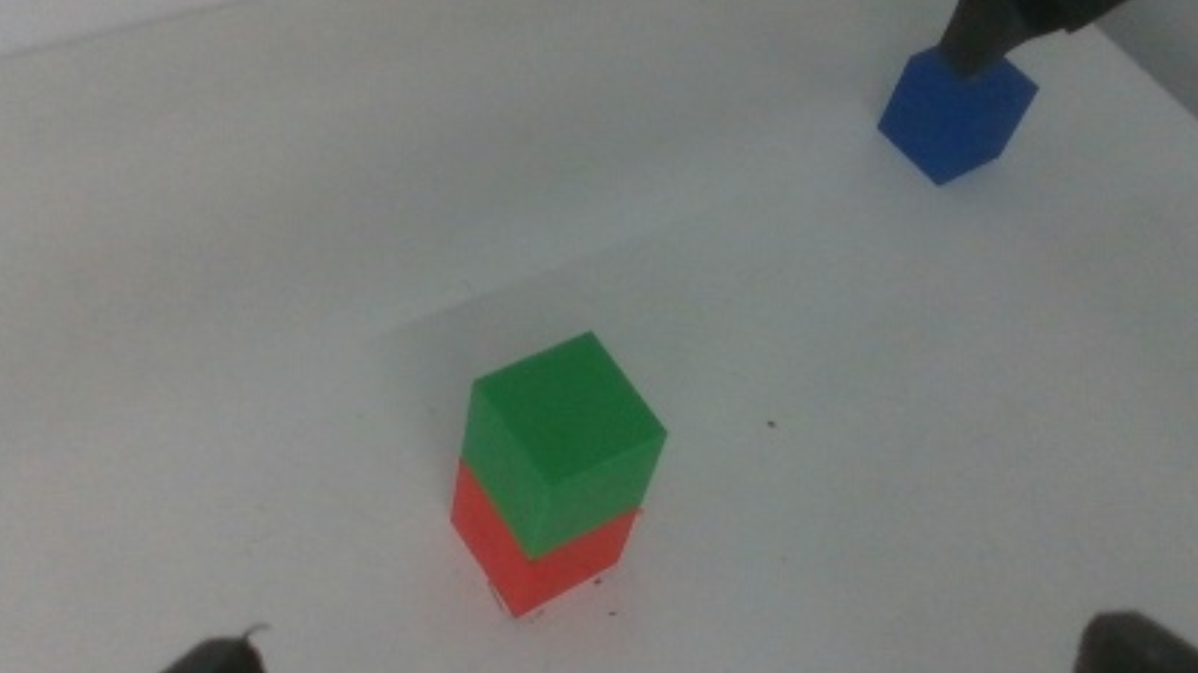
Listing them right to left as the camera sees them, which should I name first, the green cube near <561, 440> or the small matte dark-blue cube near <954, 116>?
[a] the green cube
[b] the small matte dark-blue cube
b
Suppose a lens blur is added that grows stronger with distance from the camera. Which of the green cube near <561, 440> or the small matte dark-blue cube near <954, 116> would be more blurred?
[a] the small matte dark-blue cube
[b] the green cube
a
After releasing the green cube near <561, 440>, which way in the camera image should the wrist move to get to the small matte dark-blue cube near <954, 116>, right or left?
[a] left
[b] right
b
